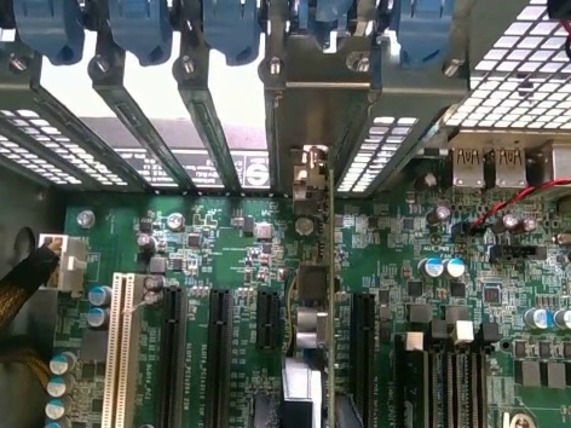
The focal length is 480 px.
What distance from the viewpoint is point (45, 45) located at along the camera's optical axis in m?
0.104

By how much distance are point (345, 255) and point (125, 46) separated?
0.139 m

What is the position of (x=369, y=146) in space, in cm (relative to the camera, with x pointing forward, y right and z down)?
(14.9, 2.6, -2.1)

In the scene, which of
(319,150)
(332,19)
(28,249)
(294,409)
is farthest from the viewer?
(28,249)

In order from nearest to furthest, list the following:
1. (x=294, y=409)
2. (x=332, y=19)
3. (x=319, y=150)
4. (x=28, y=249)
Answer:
(x=332, y=19) < (x=294, y=409) < (x=319, y=150) < (x=28, y=249)

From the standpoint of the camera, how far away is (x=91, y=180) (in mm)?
200

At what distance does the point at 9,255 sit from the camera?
185 millimetres

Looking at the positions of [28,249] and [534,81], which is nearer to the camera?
[534,81]

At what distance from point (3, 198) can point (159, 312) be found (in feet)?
0.258

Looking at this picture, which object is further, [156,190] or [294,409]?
[156,190]

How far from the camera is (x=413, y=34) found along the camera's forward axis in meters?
0.102

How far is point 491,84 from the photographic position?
0.499 feet

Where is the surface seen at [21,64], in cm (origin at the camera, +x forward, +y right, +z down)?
(11.1, -6.3, -3.6)

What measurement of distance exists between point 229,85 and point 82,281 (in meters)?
0.135

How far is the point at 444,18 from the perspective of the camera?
10.0 centimetres

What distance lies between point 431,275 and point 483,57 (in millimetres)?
103

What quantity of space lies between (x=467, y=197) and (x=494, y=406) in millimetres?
91

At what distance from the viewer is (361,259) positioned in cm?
21.5

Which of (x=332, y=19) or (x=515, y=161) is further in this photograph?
(x=515, y=161)

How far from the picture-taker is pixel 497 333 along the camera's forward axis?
0.627 feet

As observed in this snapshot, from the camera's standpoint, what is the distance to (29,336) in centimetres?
19.0

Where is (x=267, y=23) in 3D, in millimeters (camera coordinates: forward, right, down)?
(109, -4, -43)
